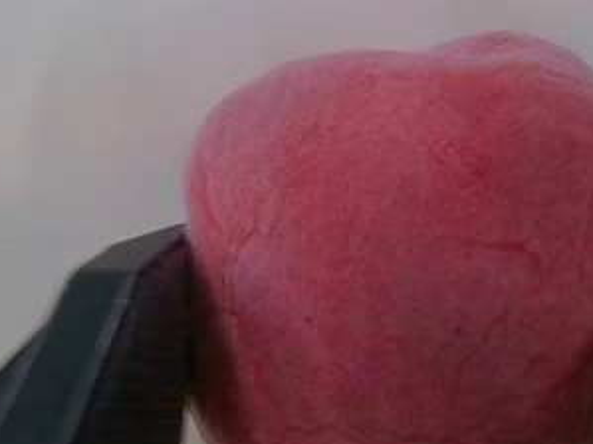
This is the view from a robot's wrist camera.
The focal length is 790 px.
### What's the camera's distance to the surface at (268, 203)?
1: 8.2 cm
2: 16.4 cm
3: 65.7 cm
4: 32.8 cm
1

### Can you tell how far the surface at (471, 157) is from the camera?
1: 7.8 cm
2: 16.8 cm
1

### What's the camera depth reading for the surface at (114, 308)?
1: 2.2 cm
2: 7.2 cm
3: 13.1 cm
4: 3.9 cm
2

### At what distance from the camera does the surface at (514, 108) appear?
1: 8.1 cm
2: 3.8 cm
1

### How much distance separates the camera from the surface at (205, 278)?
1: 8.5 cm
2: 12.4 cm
1

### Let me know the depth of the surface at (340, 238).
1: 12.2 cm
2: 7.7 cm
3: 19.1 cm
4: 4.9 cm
2

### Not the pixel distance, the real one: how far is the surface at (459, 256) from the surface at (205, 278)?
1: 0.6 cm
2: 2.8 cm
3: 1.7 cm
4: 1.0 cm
2

